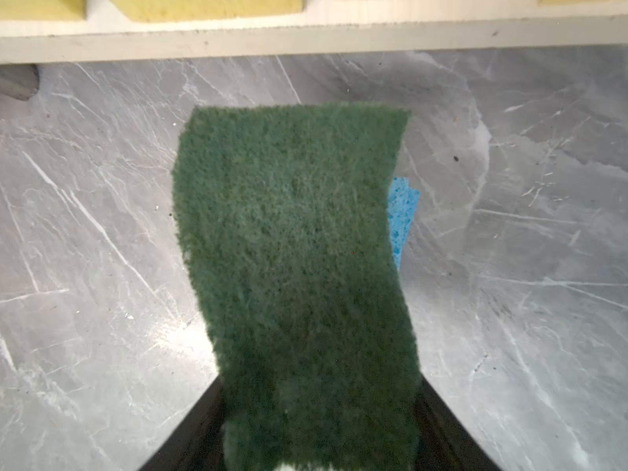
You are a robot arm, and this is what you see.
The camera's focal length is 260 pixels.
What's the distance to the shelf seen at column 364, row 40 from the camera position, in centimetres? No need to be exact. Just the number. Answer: 11
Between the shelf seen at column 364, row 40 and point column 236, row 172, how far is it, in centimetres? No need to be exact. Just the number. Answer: 8
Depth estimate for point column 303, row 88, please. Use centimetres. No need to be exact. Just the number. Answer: 17
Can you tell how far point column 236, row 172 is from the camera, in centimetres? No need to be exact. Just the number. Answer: 8
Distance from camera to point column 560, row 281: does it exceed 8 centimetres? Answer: Yes
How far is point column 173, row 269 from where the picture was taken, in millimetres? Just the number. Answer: 178
